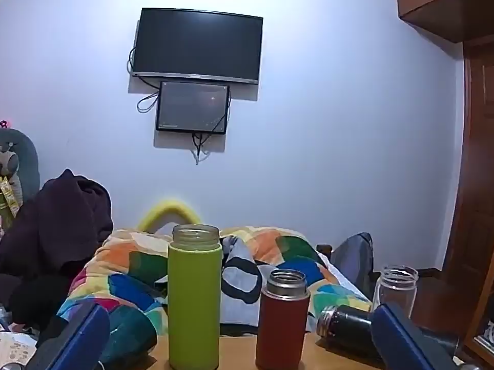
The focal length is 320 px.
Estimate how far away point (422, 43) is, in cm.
194.6
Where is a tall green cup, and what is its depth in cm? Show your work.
Location: (194, 252)
Edges: (167, 298), (219, 300)
Size in the image = sqrt((219 - 167)^2 + (300 - 298)^2) = 52 px
Physical size: about 6.0 cm
Depth = focal length * physical size / size in the image = 320 * 6.0 / 52 = 36.9 cm
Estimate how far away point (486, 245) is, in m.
1.84
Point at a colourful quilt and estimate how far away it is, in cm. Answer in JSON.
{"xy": [126, 273], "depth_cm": 84.3}
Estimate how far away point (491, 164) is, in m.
1.80
